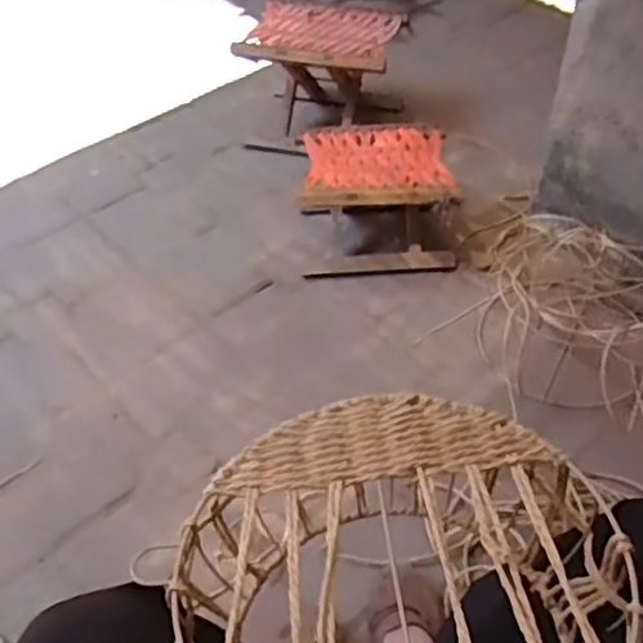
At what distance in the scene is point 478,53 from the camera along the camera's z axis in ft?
6.890

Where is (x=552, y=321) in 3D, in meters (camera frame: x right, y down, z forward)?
(0.406, 0.000, 1.293)

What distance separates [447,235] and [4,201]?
974mm

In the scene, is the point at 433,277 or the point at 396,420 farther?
the point at 433,277

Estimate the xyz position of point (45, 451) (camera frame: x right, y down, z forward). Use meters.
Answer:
(-0.419, 0.198, 1.139)

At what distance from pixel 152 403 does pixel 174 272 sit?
1.036 ft

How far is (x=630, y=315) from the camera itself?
1.329 metres

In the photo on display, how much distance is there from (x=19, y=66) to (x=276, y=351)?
1328mm

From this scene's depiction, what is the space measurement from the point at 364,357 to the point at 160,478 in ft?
1.307

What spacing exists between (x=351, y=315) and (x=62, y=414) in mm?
512

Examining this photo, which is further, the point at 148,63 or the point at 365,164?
the point at 148,63

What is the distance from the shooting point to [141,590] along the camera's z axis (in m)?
0.471

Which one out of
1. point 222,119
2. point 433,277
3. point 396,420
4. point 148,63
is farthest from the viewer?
point 148,63

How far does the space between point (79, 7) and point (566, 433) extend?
77.71 inches

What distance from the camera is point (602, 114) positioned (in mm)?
1259

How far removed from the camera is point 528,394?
120.0 centimetres

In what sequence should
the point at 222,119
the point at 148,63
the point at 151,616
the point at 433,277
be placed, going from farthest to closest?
the point at 148,63 > the point at 222,119 > the point at 433,277 > the point at 151,616

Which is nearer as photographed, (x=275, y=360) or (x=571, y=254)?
(x=275, y=360)

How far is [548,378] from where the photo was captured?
119.9 cm

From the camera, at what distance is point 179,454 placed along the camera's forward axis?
112.8 centimetres

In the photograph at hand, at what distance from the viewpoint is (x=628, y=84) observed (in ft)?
3.942

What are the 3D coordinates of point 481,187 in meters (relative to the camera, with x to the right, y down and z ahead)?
(0.382, -0.320, 1.770)

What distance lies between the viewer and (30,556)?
3.312 ft
